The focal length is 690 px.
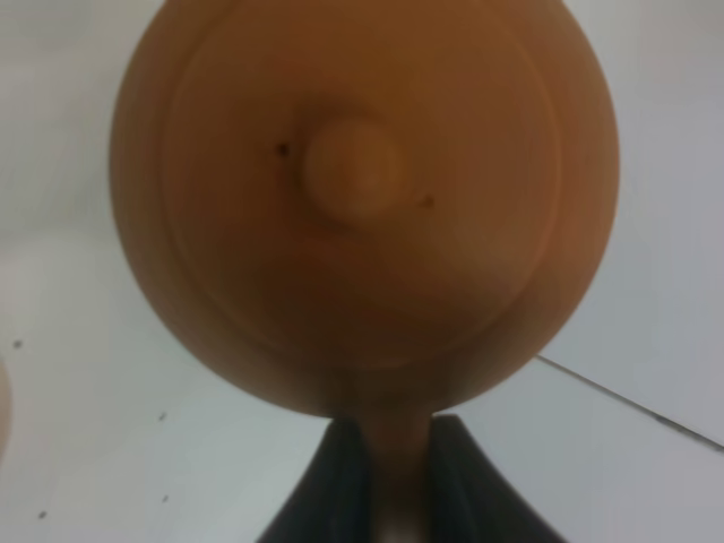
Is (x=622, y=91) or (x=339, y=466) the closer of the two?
(x=339, y=466)

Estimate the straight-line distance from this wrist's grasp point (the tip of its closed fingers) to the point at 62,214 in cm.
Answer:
13.2

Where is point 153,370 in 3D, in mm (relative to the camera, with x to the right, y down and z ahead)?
(-86, 40, 281)

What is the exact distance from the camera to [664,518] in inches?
18.77

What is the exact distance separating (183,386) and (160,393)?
0.015m

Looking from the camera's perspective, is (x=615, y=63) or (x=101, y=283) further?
(x=615, y=63)

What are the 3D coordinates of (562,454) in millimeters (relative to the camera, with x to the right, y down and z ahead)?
(139, 128, 487)

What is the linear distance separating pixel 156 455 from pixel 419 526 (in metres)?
0.235

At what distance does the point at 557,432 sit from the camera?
19.08 inches

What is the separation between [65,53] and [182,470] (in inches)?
8.81

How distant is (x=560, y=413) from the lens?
0.480 meters

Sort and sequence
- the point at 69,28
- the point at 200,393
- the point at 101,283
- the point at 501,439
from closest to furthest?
the point at 69,28
the point at 101,283
the point at 200,393
the point at 501,439

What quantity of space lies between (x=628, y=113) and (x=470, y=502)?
36.7 centimetres

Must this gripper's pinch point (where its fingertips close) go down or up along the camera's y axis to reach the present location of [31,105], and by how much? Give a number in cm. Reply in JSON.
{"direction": "up", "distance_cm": 7.2}

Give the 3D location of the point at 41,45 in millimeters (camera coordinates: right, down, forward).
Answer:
(-80, -56, 173)

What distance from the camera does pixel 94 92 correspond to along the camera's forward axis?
7.62 inches

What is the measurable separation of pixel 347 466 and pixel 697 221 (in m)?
0.381

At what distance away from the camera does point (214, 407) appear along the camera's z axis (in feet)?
1.117

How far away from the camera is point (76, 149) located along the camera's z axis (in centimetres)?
19.7

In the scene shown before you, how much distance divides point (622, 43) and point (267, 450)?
0.315m

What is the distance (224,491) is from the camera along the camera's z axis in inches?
15.60

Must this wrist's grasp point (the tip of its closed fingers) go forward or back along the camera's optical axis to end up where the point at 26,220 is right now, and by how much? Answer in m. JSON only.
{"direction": "forward", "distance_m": 0.073}

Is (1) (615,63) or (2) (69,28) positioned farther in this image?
(1) (615,63)

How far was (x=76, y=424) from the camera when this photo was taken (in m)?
0.252

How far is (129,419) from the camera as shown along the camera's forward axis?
0.281 meters

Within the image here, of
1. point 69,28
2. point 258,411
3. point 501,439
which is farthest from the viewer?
point 501,439

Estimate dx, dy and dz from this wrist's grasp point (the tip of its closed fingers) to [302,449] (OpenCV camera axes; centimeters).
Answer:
(-4.5, 9.2, 35.5)
